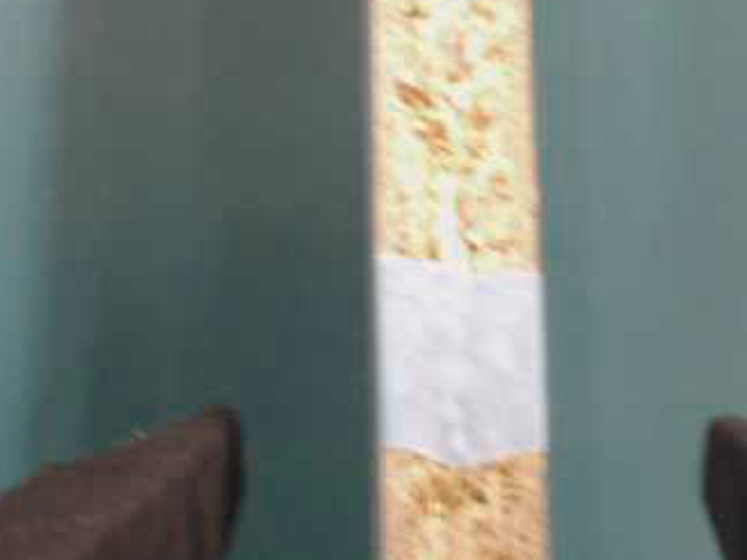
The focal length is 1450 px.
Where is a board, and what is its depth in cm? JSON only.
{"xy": [462, 202], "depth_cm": 11.3}
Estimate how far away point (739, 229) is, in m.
0.16
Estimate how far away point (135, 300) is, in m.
0.15
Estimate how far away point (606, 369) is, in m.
0.15
